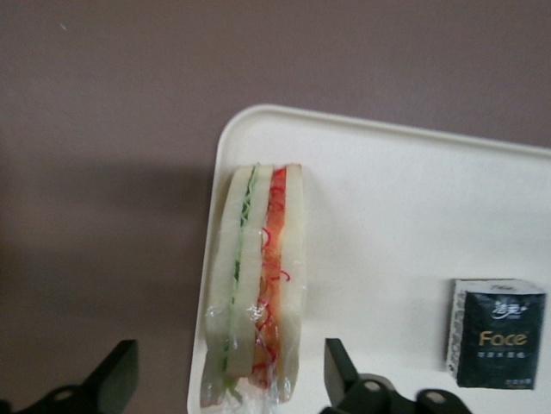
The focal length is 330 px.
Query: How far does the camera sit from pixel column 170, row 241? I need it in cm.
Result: Looks like 25.9 centimetres.
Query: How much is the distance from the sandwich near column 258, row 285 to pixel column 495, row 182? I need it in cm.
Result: Looks like 19.3 centimetres.
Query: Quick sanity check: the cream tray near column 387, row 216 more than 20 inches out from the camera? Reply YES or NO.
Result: NO.
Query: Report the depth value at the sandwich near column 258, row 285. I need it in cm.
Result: Looks like 17.0 centimetres.
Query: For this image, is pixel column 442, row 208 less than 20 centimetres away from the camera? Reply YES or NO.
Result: NO.
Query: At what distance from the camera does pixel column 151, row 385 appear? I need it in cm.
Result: Around 27.8 centimetres.
